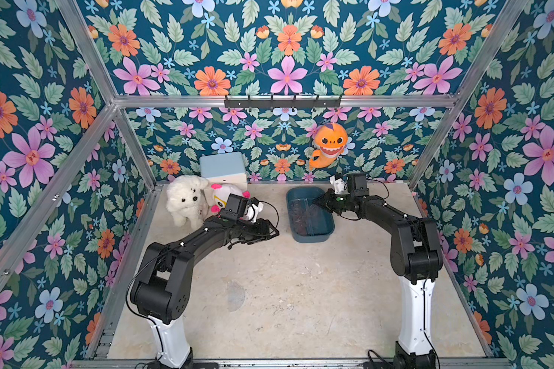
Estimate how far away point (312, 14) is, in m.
0.758
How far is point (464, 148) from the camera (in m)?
0.947
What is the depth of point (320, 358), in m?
0.794
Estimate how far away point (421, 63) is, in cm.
87.3
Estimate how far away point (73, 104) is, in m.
0.789
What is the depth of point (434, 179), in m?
1.116
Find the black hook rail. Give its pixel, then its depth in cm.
(294, 103), 93.9 cm
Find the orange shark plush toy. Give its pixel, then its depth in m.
(331, 138), 0.986 m
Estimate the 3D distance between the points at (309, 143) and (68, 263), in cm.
91.4
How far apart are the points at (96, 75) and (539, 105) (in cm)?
125.1
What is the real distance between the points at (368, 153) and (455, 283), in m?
0.583
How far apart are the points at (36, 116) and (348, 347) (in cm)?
103.9
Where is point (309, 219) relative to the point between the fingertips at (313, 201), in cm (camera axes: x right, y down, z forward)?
-0.6, 7.2, 4.5
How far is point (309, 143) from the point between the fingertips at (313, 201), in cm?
24.3
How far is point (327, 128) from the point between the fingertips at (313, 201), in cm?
27.2
